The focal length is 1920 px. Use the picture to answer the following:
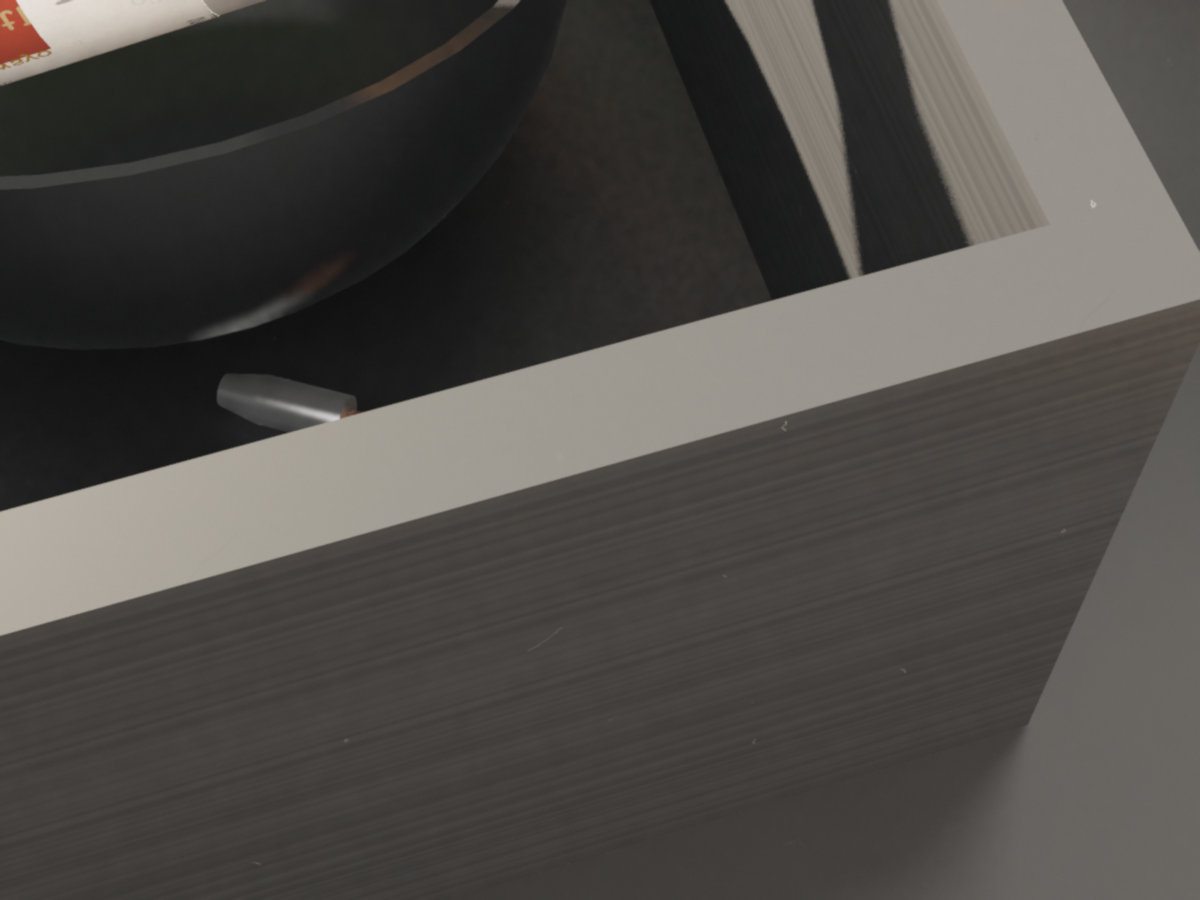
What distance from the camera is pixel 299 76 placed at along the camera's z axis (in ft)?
1.148

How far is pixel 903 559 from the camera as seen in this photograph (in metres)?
0.223

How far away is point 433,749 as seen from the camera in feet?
0.757

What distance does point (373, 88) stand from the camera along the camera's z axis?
0.827ft

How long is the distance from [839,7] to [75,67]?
0.542 ft

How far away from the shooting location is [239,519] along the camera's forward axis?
18.0 cm

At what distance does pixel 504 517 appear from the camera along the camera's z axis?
0.606 feet

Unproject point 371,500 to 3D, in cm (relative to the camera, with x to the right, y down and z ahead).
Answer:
(-2.1, 0.5, 18.1)

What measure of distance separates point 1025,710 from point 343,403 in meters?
0.118

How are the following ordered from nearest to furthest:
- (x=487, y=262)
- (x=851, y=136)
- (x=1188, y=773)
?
1. (x=851, y=136)
2. (x=1188, y=773)
3. (x=487, y=262)

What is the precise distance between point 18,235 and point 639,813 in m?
0.116

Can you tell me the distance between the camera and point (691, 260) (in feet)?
1.092

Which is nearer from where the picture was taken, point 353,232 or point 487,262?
point 353,232

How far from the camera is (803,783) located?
0.286 meters

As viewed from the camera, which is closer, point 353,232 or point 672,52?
point 353,232

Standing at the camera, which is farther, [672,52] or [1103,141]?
[672,52]

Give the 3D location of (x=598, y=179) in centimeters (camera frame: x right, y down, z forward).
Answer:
(0.0, -4.8, 34.2)

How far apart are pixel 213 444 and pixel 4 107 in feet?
0.251

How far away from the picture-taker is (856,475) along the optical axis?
200 mm

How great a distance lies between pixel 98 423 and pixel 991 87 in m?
0.177

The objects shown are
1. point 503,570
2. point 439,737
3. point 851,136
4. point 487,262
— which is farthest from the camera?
point 487,262

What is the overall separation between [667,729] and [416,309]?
109 millimetres

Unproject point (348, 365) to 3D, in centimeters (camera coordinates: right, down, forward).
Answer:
(-4.3, -1.4, 32.5)
